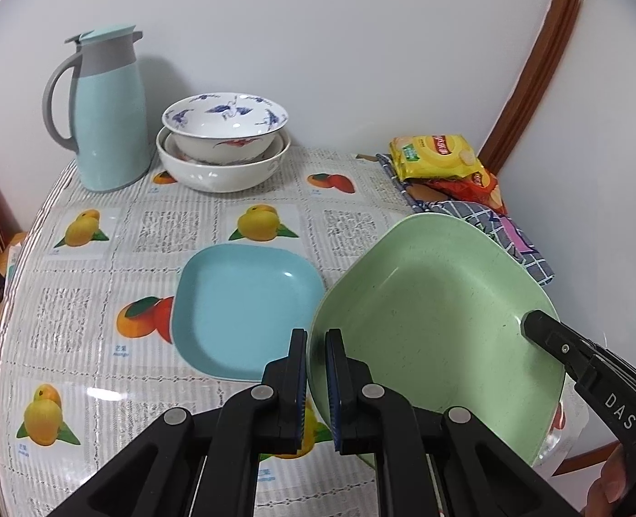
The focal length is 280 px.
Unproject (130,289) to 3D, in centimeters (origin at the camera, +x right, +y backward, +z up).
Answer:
(-19.9, -24.9, -3.1)

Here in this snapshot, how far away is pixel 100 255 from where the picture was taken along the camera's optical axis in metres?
0.26

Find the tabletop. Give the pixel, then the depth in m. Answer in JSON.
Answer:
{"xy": [90, 314], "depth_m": 0.216}

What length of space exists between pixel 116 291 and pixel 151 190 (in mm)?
172

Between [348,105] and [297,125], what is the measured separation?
0.11 m

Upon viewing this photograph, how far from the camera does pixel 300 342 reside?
105 mm

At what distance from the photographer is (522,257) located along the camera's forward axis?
0.44 meters

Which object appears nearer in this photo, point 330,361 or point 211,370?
point 330,361

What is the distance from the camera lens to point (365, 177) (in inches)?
19.90

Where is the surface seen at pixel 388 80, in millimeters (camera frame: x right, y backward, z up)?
(140, -462, 352)

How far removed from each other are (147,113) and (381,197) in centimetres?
44.5

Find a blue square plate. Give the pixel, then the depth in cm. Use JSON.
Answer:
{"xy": [246, 305], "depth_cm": 27.0}

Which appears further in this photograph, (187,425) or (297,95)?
(297,95)

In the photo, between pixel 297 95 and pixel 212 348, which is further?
pixel 297 95

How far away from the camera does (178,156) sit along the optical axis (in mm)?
325

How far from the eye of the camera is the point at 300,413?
7.1 cm

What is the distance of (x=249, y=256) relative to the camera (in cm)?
29.0

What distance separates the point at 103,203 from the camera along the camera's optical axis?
0.31m

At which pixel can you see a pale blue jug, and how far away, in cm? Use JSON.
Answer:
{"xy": [105, 117], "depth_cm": 24.9}

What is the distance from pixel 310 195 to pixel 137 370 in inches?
12.97

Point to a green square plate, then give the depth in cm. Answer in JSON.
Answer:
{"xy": [437, 323], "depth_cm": 15.2}
